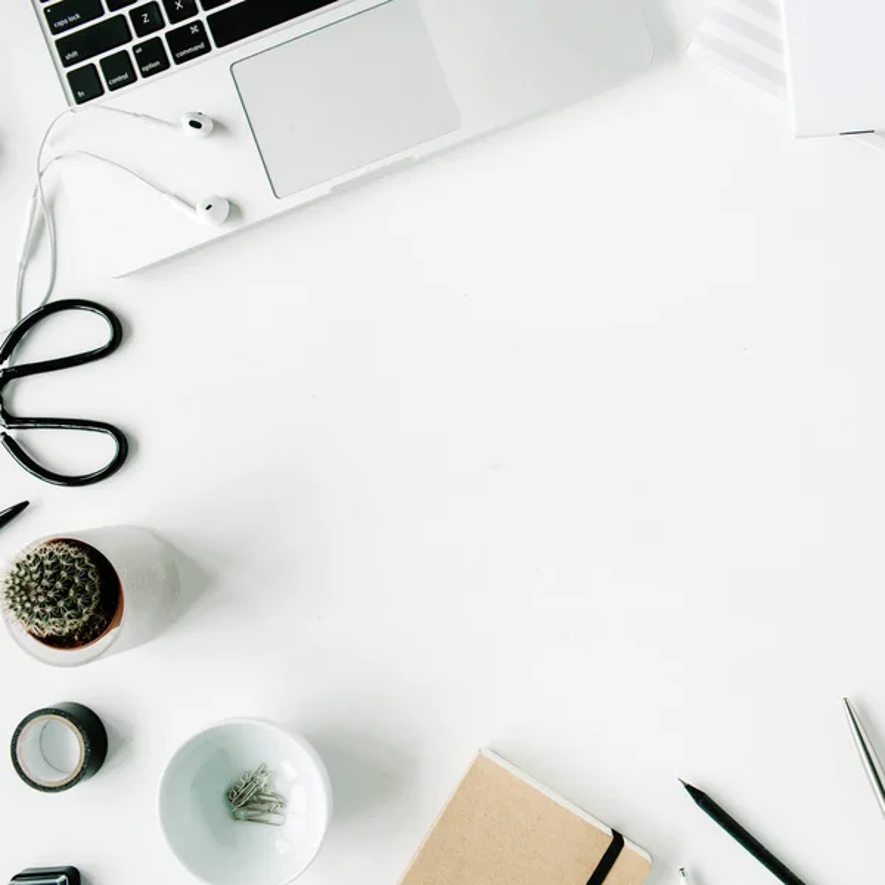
In this image, is the white earphones at (40, 208) over 400 millimeters away from the camera? Reply YES or NO. -> YES
Estimate depth: the black washi tape roll. Answer in a sentence. -> It's roughly 766 millimeters from the lens.
What's the camera depth reading for the spot at pixel (230, 198)? Tell me briefly. -> Estimated at 740 millimeters.
What's the z-distance of the shift key at (93, 40) from the camera? Answer in a sentence. -> The camera is 732 millimeters from the shift key at (93, 40).
Length of the straight line joining the white earphones at (40, 208) and the shift key at (93, 40)? Answer in a sentence. -> It comes to 101 millimeters.
Distance of the spot at pixel (795, 176) from camera < 1100 millimeters? Reply YES or NO. -> YES
